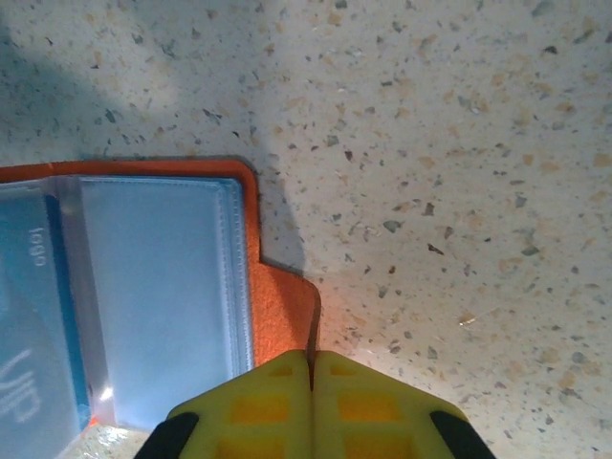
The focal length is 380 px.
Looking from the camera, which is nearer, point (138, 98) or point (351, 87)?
point (351, 87)

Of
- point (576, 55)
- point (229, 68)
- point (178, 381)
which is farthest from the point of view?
point (178, 381)

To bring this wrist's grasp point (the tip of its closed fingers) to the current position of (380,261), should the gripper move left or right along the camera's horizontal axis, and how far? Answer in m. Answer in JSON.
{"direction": "right", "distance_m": 0.018}

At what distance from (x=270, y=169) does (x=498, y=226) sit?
0.060 metres

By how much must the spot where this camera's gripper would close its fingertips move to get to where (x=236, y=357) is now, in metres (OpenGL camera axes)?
(-0.023, -0.004, -0.024)

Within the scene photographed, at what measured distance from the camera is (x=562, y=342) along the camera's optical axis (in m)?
0.087

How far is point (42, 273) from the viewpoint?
11.3 cm

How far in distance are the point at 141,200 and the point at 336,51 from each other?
0.071m

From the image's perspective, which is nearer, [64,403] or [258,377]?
[258,377]

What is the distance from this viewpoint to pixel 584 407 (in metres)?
0.088

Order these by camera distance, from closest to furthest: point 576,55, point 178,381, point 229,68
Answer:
point 576,55
point 229,68
point 178,381

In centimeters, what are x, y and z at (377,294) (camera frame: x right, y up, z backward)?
(1.9, -1.6, -10.2)

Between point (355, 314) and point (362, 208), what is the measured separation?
0.030m

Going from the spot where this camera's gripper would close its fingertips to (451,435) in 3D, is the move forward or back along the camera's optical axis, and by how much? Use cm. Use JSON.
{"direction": "back", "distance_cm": 3.7}

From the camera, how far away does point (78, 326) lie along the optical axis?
0.129 m

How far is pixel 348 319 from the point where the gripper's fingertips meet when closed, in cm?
2.0

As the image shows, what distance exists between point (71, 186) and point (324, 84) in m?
0.086

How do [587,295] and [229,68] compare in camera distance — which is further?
[229,68]

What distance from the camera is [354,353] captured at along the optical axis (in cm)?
10.8

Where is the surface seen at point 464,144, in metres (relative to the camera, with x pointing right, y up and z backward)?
(0.036, 0.020, -0.085)

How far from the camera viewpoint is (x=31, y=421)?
11.2 cm

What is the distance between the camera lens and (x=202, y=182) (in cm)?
10.8

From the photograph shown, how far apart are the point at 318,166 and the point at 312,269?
2.9 centimetres

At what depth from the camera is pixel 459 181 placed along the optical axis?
0.287ft

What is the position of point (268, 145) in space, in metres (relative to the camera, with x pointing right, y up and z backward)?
(-0.011, 0.024, -0.104)

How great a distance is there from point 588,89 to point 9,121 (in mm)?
184

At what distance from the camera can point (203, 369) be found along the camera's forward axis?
121 mm
